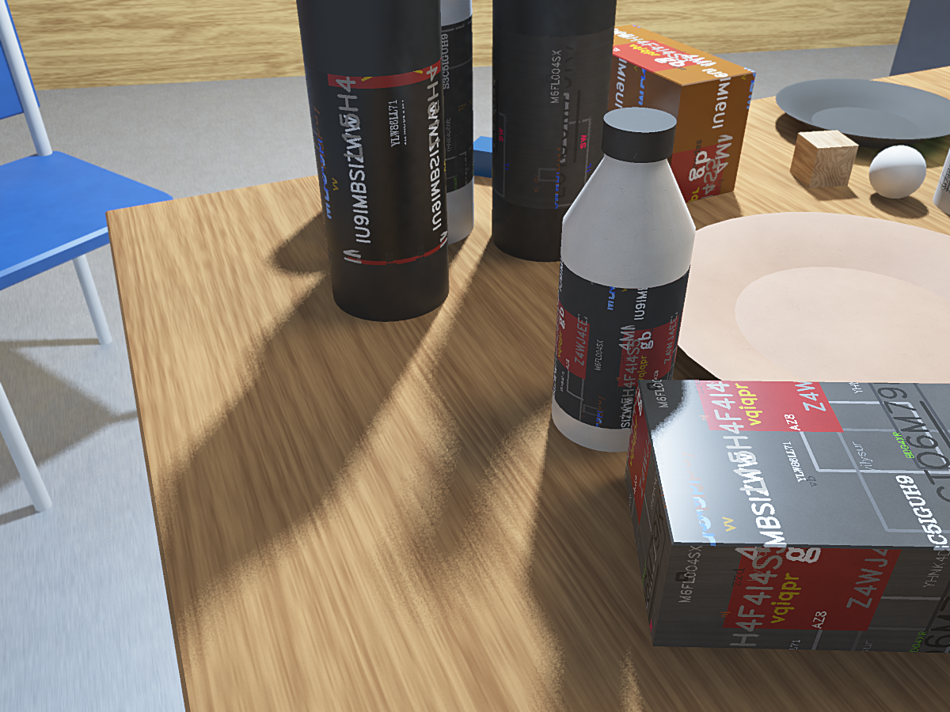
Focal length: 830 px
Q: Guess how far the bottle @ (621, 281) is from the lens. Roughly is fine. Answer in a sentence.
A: From where the picture was taken, the bottle @ (621, 281) is about 357 millimetres away.
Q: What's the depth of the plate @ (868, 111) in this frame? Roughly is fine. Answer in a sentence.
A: Measured from the camera, the plate @ (868, 111) is 802 millimetres away.
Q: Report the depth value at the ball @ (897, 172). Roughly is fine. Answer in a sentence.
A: The ball @ (897, 172) appears at a camera distance of 624 millimetres.
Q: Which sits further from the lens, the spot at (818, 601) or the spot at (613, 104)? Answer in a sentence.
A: Between the spot at (613, 104) and the spot at (818, 601), the more distant from the lens is the spot at (613, 104).
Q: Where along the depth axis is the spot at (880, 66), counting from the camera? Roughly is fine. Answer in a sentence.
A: The spot at (880, 66) has a depth from the camera of 3632 millimetres.
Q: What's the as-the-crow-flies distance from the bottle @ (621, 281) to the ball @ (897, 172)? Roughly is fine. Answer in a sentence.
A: A string stretched from the bottle @ (621, 281) to the ball @ (897, 172) would measure 385 millimetres.
